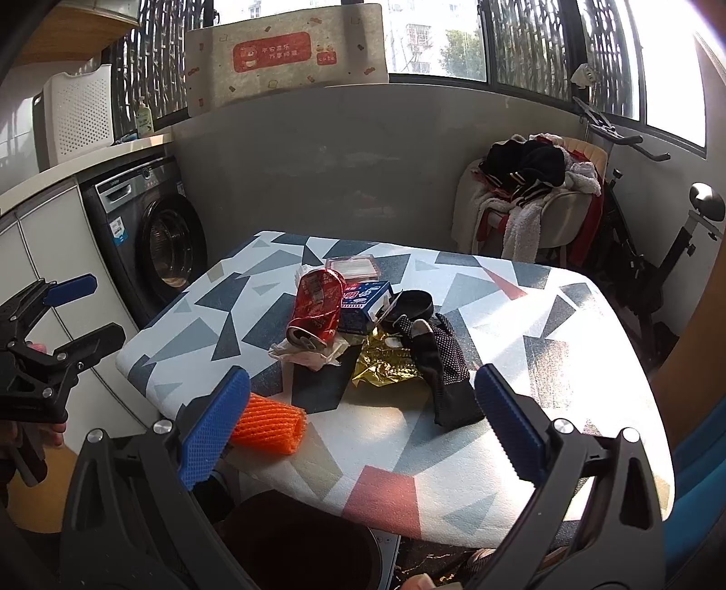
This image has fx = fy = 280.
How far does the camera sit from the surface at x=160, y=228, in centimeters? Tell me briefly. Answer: The surface at x=160, y=228 is at a depth of 93.4 cm.
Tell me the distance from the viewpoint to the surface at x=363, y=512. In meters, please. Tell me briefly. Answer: Looking through the camera, the surface at x=363, y=512 is about 0.216 m away.
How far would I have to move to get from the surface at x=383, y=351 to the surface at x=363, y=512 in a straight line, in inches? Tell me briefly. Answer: The distance from the surface at x=383, y=351 to the surface at x=363, y=512 is 8.2 in.
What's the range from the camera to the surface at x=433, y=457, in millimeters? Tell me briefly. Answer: The surface at x=433, y=457 is at a depth of 258 mm.
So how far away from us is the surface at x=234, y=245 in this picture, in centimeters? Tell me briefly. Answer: The distance between the lens and the surface at x=234, y=245 is 132.4 cm.
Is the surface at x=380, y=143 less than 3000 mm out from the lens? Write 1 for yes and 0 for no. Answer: 1
